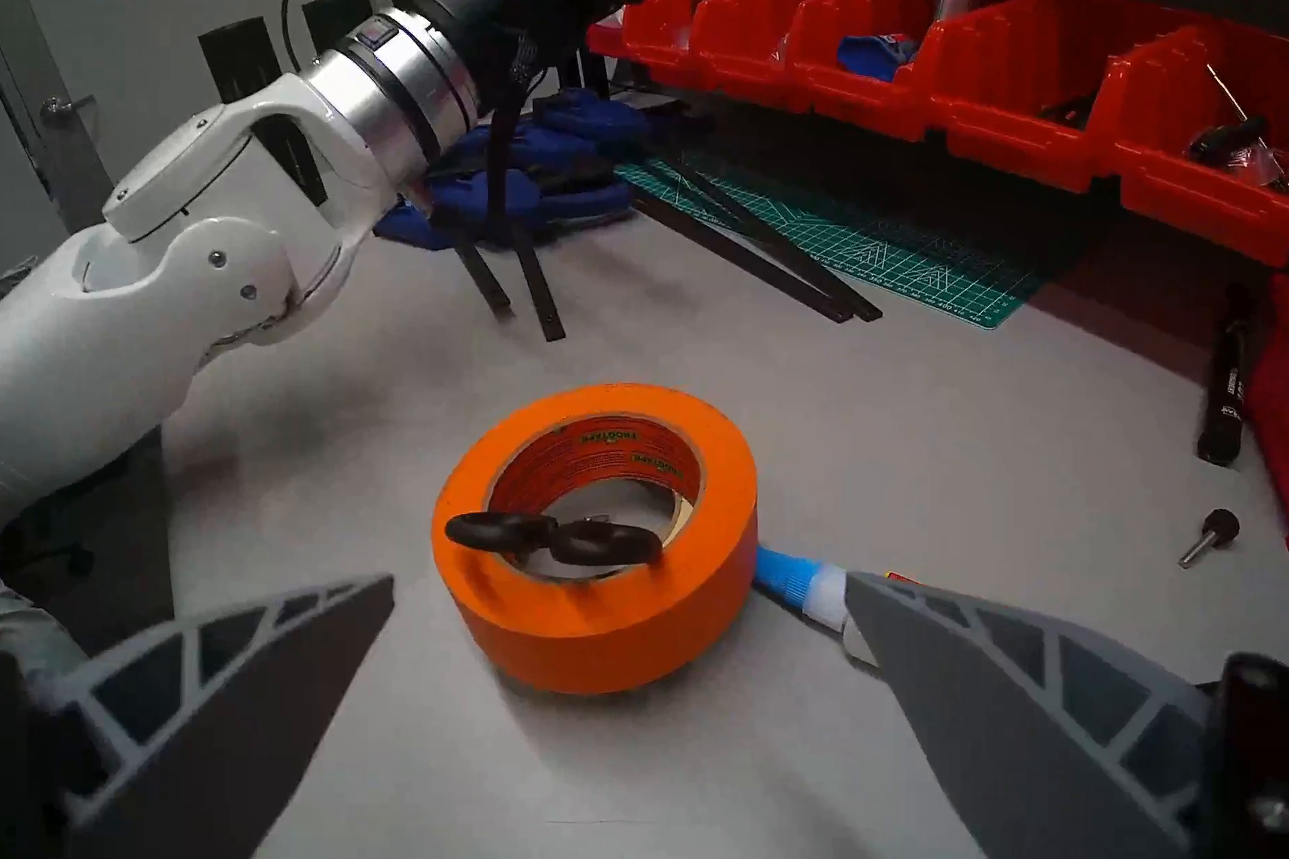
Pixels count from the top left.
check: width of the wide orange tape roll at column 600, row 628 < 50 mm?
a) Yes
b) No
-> b) No
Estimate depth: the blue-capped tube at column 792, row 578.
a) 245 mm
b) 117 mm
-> a) 245 mm
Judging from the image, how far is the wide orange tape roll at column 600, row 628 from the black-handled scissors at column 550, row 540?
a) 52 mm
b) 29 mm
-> b) 29 mm
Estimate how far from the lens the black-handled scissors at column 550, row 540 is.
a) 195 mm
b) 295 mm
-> a) 195 mm
